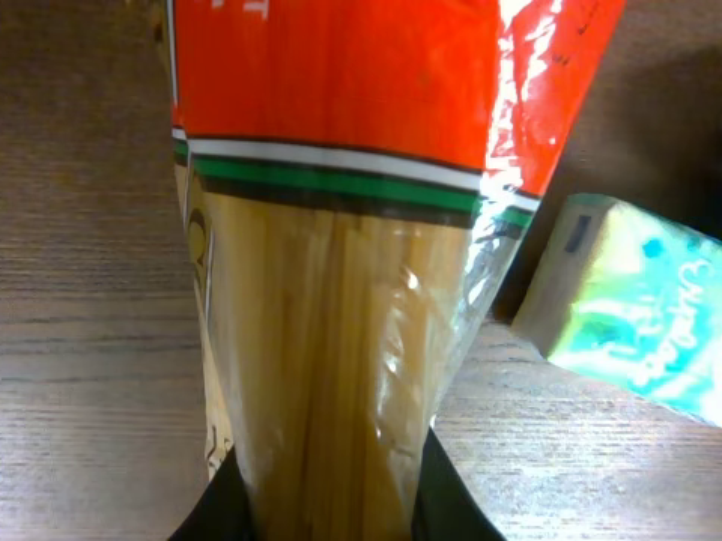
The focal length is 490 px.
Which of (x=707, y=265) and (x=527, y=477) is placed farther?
(x=527, y=477)

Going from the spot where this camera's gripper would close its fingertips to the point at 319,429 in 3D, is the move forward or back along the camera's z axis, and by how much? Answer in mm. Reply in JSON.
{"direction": "back", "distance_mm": 38}

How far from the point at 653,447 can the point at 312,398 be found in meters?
0.189

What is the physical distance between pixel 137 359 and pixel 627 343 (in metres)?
0.153

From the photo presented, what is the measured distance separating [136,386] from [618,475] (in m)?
0.185

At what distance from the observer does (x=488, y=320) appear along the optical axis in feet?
0.564

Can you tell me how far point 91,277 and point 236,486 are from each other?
0.372 ft

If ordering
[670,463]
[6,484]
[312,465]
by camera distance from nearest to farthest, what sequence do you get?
1. [312,465]
2. [6,484]
3. [670,463]

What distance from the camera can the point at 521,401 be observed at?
0.594ft

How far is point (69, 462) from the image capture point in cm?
16.3

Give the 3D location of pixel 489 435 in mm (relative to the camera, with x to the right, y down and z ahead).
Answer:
(47, 61, 182)

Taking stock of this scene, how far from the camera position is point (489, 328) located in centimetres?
17.3

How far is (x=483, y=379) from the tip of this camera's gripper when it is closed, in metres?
0.095

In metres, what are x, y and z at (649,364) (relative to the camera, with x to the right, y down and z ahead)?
(0.086, 0.028, 0.149)

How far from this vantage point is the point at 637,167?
0.545 feet

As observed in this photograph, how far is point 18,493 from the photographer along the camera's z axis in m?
0.163

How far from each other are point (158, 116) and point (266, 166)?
10.4cm

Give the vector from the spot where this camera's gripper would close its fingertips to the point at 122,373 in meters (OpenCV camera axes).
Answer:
(-0.074, 0.000, 0.064)

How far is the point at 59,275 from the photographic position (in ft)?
0.488

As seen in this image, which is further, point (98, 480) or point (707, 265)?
point (98, 480)

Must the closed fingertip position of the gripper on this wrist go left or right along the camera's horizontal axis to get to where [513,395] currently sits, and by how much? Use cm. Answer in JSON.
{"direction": "right", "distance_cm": 6.1}

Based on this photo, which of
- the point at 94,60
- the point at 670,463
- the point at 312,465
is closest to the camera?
the point at 312,465

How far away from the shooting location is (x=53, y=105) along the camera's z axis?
0.452 ft

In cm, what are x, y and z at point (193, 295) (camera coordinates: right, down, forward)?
(-5.4, 0.8, 15.6)

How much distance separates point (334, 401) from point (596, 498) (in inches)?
7.26

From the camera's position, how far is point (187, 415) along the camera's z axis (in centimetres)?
16.5
